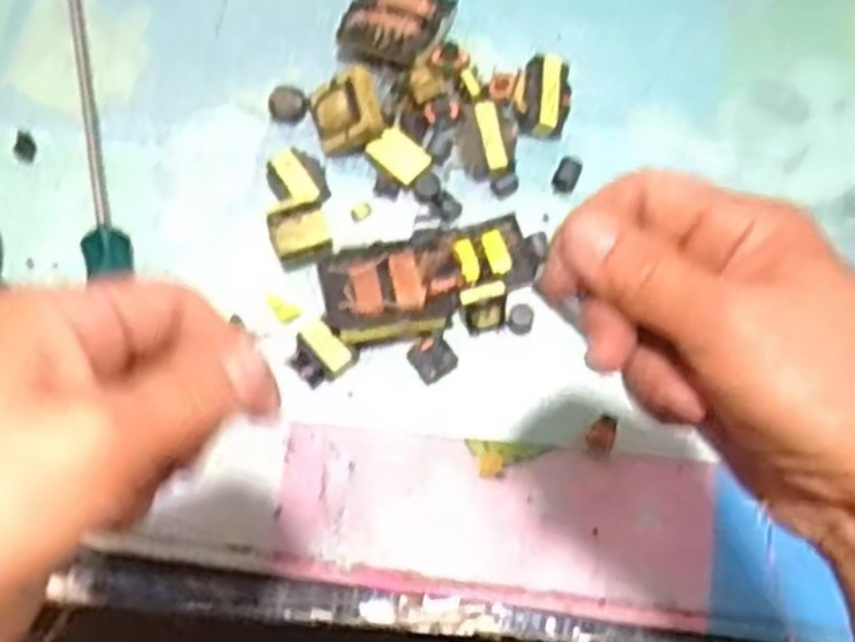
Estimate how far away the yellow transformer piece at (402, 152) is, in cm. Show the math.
Edge pixels: (379, 136), (418, 177)
Actual size ~ 3.0 cm
Size in the image = sqrt((418 - 379)**2 + (177 - 136)**2) = 57 px
Focal length ~ 990 px
Distance = focal length * actual size / size in the image = 990 * 3.0 / 57 = 52.1 cm
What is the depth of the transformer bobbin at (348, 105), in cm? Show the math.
Edge pixels: (336, 73), (361, 152)
Actual size ~ 4.3 cm
Size in the image = sqrt((361 - 336)**2 + (152 - 73)**2) = 83 px
Distance = focal length * actual size / size in the image = 990 * 4.3 / 83 = 51.3 cm
